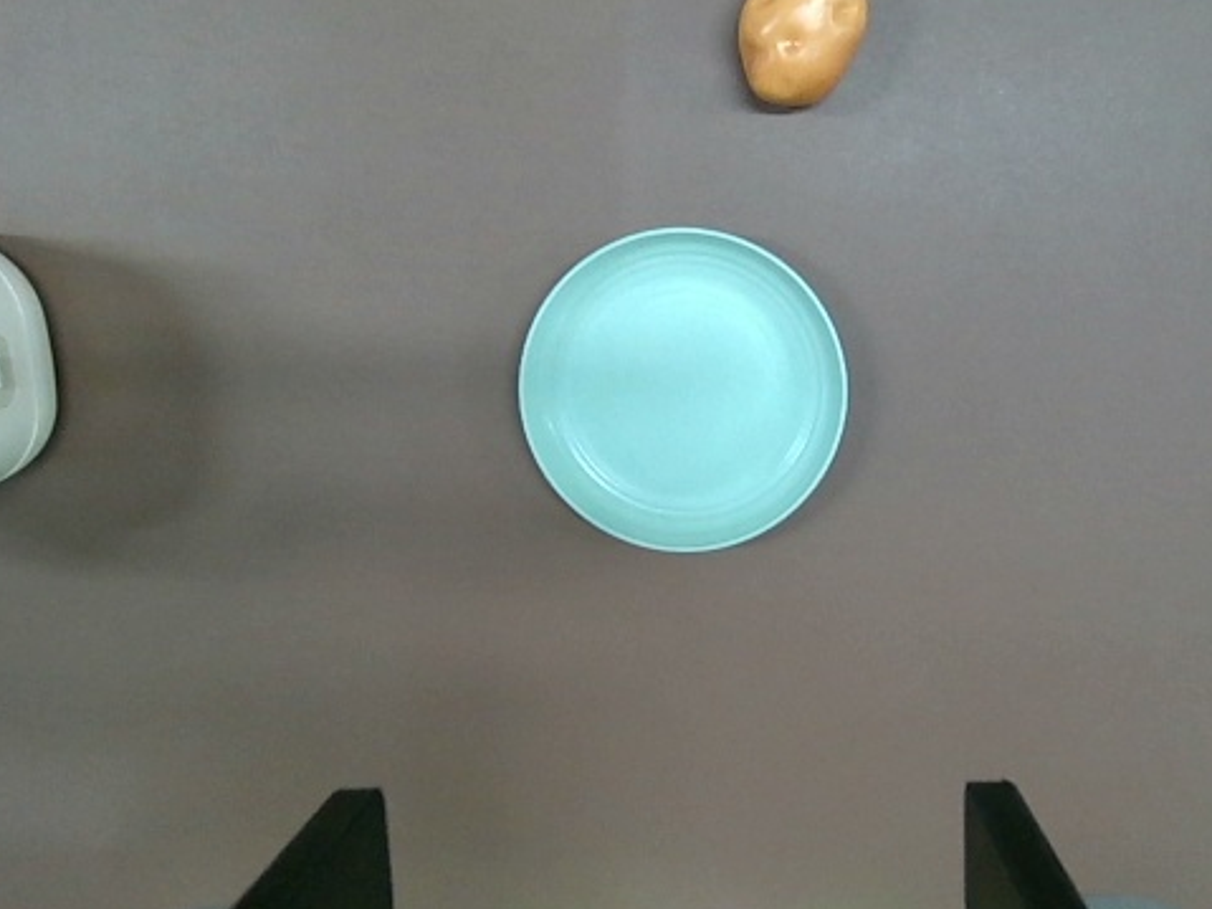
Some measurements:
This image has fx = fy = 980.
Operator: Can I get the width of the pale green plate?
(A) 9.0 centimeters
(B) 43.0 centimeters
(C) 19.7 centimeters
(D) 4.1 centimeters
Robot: (C)
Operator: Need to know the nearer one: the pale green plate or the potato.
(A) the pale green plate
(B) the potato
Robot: (B)
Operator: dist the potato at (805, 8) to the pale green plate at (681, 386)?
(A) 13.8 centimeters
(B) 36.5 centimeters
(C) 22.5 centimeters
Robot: (C)
